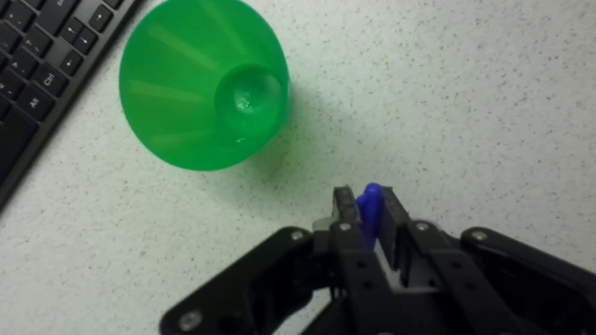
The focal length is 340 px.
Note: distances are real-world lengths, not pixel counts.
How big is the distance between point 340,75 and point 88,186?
0.657ft

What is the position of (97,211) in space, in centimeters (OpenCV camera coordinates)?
(-15.0, 3.2, 25.4)

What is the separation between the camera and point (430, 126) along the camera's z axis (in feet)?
0.70

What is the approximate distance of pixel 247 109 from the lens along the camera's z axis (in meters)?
0.23

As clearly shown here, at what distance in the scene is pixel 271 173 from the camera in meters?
0.23

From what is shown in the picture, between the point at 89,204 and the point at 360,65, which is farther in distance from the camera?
the point at 89,204

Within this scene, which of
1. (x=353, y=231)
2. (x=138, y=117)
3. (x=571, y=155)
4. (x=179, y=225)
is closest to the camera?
(x=353, y=231)

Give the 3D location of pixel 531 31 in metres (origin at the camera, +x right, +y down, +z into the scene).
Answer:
(0.135, -0.080, 0.199)

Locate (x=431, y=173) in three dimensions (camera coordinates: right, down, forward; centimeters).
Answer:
(8.3, 0.3, 21.4)

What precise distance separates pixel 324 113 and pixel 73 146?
187 mm

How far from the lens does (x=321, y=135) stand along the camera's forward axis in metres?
0.22

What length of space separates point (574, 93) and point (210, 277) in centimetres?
25.8

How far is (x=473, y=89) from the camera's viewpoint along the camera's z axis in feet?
0.68

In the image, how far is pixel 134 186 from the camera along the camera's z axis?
24.8 cm

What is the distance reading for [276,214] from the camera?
23.3 cm

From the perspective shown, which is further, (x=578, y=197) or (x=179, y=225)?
(x=179, y=225)

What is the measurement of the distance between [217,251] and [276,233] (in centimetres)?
13.5

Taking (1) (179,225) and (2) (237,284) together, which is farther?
(1) (179,225)

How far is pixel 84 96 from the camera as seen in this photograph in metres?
0.25

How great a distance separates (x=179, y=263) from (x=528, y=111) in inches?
9.79

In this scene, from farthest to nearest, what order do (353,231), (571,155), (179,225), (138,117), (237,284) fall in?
(179,225) > (571,155) > (138,117) > (353,231) > (237,284)

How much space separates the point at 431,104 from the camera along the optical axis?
8.30 inches

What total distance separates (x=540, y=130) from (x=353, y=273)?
17.6cm
